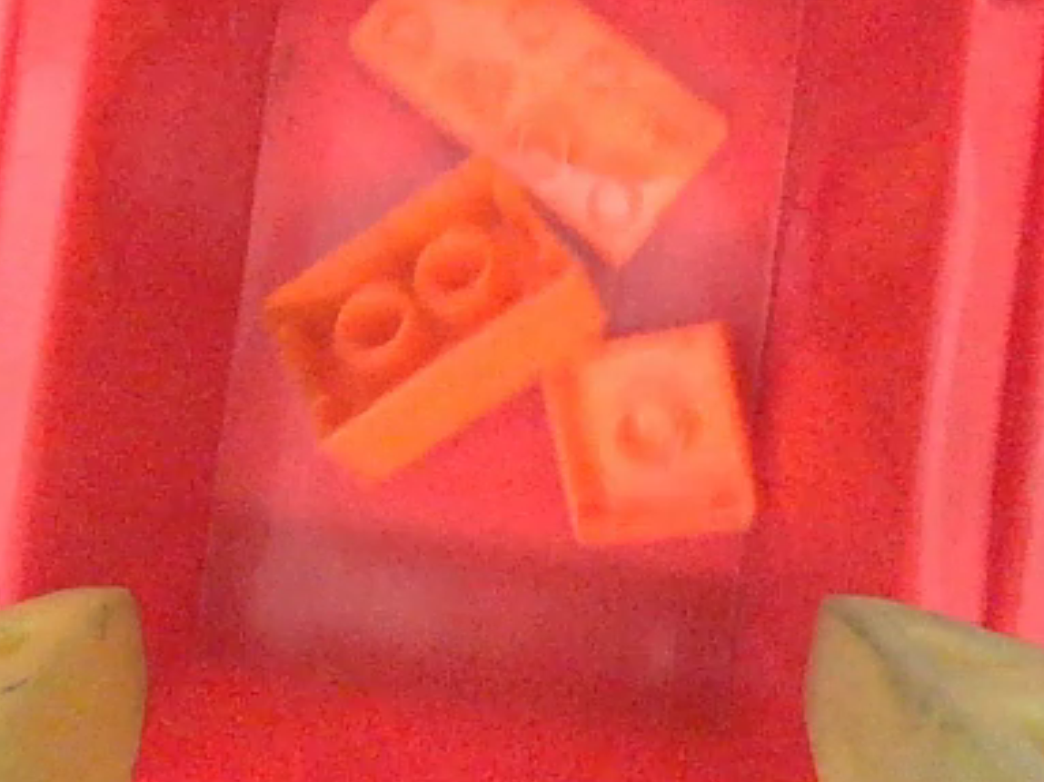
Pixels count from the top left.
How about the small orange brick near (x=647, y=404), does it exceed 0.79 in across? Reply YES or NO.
YES.
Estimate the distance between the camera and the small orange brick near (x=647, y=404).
7 in.
